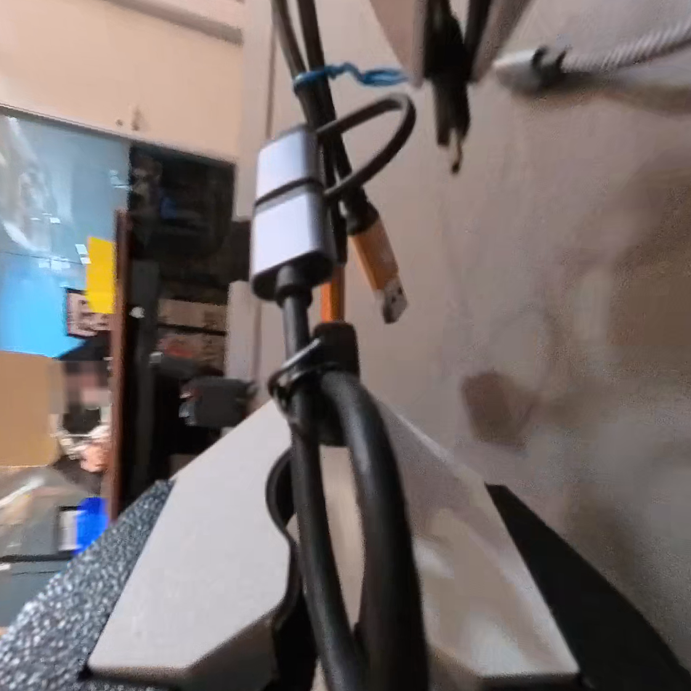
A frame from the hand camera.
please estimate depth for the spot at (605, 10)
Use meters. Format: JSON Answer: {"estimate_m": 0.134}
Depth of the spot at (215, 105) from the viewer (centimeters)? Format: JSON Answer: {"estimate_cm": 419.6}
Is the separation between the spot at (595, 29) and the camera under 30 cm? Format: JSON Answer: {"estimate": true}
